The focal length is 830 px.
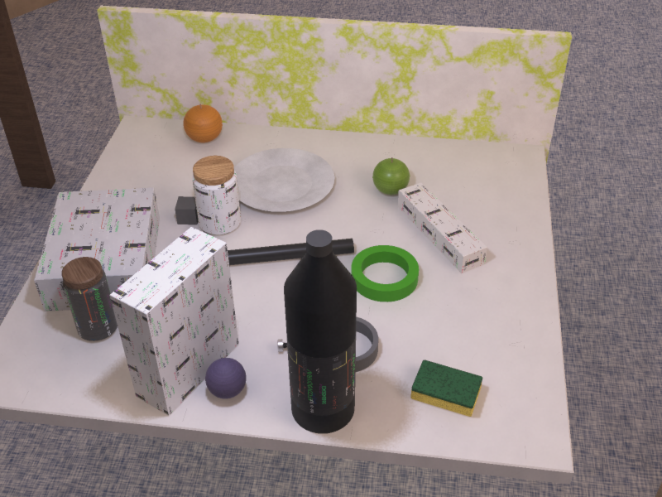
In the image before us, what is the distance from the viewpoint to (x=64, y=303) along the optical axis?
1.290 meters

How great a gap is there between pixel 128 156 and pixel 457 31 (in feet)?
2.169

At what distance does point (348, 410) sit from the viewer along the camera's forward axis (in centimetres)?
111.9

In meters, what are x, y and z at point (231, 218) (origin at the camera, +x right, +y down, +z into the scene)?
(-0.169, -0.051, 1.412)

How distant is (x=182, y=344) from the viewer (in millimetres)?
1108

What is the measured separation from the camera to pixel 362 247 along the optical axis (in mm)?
1405

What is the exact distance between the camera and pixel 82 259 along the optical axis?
1.203 metres

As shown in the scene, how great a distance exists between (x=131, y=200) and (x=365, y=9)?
2.529 m

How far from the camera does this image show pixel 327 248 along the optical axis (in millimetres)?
944

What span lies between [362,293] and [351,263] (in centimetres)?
7.7

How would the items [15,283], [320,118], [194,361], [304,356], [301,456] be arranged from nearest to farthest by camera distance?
1. [304,356]
2. [194,361]
3. [320,118]
4. [301,456]
5. [15,283]

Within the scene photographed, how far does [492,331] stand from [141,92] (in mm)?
867

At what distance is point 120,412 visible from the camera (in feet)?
3.781

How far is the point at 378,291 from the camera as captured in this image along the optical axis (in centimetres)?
129.5

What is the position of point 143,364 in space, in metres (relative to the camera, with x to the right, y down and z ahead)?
(-0.247, 0.152, 1.097)

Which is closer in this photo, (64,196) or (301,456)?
(64,196)

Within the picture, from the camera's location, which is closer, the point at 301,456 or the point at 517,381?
the point at 517,381

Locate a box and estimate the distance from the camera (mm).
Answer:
(98, 235), 1327 mm

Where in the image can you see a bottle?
(321, 337)
